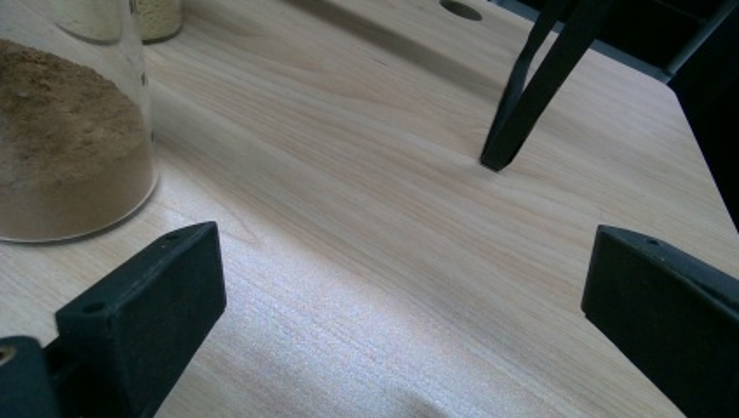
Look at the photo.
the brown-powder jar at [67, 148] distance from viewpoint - 10 cm
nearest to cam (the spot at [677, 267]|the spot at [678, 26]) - the spot at [677, 267]
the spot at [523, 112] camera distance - 18 cm
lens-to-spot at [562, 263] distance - 17 cm
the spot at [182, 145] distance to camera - 16 cm
